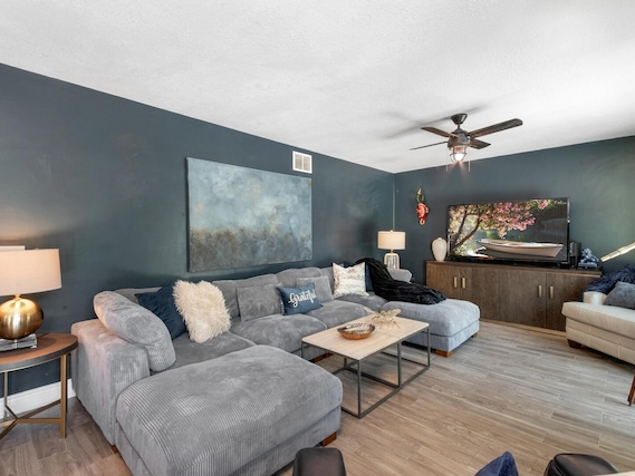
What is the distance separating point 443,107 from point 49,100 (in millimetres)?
3289

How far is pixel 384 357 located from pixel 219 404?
219 cm

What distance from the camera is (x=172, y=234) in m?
3.11

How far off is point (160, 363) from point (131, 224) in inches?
55.3

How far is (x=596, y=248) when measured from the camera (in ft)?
13.9

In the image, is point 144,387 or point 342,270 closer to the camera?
point 144,387

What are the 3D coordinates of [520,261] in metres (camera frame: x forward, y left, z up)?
(4.64, -2.94, -0.34)

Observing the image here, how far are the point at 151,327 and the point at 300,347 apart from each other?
1353 mm

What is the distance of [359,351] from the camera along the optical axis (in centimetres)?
231

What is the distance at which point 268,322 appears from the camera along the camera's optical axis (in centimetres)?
299

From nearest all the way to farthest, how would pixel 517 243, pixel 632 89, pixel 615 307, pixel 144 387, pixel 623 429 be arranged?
pixel 144 387, pixel 623 429, pixel 632 89, pixel 615 307, pixel 517 243

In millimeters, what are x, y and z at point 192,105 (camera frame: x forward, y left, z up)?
(2936, 1166, 1233)

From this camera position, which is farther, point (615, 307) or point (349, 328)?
point (615, 307)

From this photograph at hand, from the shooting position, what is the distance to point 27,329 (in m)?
1.97

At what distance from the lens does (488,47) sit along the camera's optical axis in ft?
6.73

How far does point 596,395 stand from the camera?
2.60 meters

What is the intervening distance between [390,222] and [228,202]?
143 inches

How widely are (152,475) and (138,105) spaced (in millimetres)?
2843

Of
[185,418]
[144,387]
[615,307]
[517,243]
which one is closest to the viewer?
[185,418]

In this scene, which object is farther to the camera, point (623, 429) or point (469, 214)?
point (469, 214)

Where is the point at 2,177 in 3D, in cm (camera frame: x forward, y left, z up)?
(223, 224, 43)

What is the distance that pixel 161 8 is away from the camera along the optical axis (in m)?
1.68

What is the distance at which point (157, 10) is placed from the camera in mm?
1692
